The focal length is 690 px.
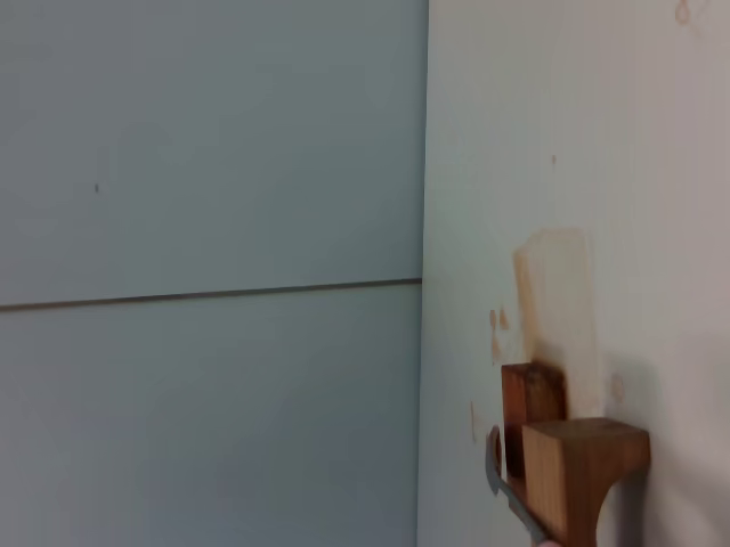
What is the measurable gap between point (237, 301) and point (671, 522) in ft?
1.126

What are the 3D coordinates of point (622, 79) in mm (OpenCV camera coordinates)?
(78, -61, 217)

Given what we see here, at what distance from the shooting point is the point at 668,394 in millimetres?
200

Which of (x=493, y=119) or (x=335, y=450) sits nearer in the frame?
(x=493, y=119)

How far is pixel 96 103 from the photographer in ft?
1.458

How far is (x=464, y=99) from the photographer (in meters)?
0.383

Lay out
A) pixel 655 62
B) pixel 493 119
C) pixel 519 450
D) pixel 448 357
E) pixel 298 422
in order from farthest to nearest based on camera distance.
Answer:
1. pixel 298 422
2. pixel 448 357
3. pixel 493 119
4. pixel 519 450
5. pixel 655 62

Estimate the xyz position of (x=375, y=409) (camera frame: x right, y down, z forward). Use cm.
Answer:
(0.2, 10.3, 52.8)

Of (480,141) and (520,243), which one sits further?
(480,141)

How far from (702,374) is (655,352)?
2.2 cm

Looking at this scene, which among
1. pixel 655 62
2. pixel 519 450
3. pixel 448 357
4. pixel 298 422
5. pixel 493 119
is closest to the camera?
pixel 655 62

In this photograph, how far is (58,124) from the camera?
0.445 m

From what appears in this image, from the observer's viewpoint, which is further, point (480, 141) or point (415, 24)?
point (415, 24)

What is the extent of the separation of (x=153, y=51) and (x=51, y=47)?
0.201 feet

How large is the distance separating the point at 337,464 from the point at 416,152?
0.806 feet

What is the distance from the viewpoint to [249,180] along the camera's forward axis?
467mm

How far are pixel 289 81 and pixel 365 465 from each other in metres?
0.293

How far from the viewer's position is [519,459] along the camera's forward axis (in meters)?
0.272

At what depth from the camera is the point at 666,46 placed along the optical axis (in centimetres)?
19.2

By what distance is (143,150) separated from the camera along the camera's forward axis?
454 millimetres

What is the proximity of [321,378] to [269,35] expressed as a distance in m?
0.243

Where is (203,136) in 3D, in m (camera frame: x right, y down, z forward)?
(-0.111, -0.092, 0.456)

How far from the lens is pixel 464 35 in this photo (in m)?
0.376
